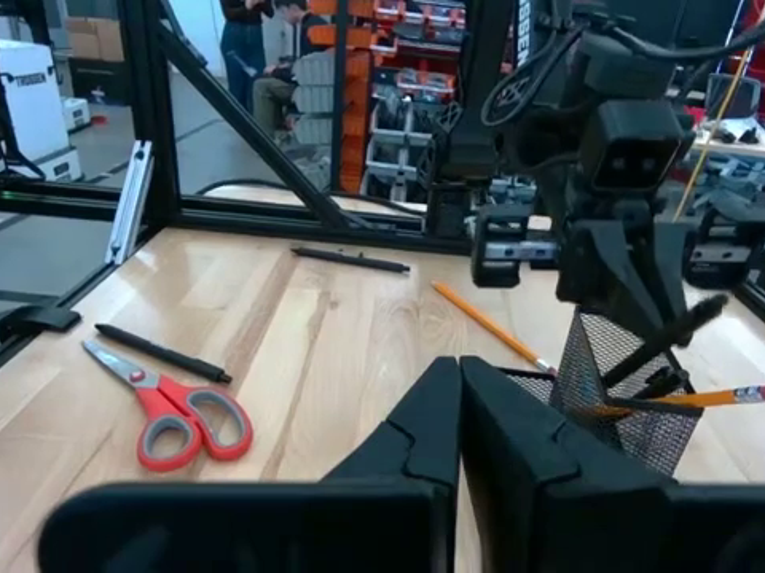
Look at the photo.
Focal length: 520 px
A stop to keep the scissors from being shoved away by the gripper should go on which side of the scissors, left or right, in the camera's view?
Left
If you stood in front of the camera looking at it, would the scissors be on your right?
Yes
